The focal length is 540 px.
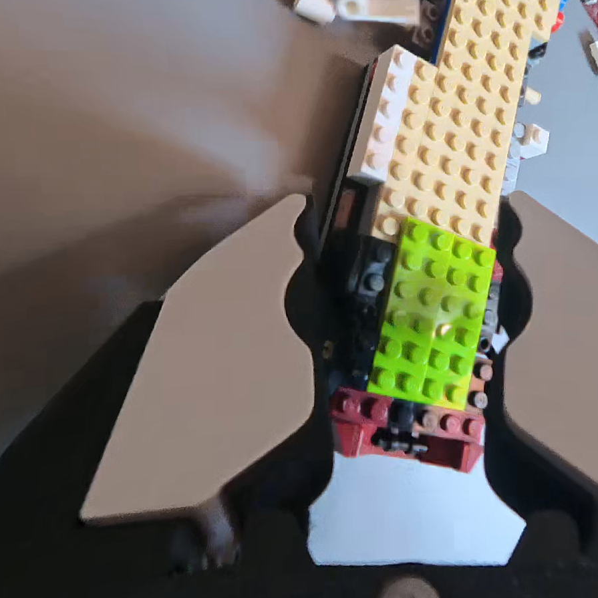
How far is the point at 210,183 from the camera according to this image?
0.150 m

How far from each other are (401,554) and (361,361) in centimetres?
7.0

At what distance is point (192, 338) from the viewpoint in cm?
9.1

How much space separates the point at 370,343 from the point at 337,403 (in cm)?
1.7

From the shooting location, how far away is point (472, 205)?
0.504ft

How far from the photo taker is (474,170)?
154 mm

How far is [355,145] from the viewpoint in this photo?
0.158 meters

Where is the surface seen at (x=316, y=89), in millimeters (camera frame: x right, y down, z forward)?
(6, -64, 159)

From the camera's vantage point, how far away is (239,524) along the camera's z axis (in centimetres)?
7.2

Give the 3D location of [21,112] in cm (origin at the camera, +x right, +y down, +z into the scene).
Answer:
(-6.2, -4.4, 13.6)

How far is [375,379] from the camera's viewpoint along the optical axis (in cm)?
14.1

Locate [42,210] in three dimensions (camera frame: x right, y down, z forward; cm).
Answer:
(-5.7, -2.2, 13.8)

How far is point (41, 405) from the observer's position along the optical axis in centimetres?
14.0

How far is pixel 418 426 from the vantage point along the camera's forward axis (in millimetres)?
147
